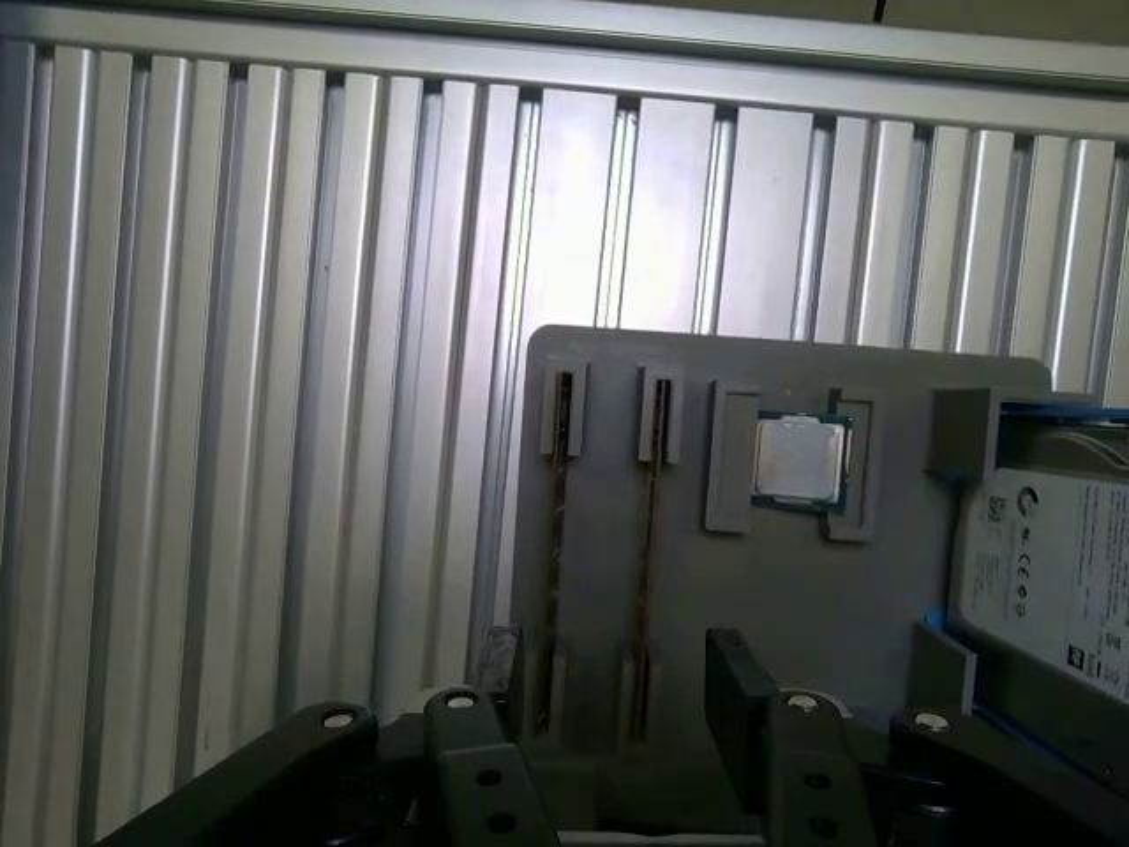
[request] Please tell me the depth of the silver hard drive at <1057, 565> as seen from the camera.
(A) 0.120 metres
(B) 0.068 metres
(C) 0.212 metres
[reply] (C) 0.212 metres
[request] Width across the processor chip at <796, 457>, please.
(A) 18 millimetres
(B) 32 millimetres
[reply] (B) 32 millimetres
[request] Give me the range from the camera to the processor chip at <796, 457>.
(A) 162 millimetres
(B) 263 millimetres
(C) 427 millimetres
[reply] (B) 263 millimetres
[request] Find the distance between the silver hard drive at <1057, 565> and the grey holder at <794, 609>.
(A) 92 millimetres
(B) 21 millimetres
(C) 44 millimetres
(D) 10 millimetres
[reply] (A) 92 millimetres
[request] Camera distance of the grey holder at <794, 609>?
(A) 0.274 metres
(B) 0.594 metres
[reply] (A) 0.274 metres
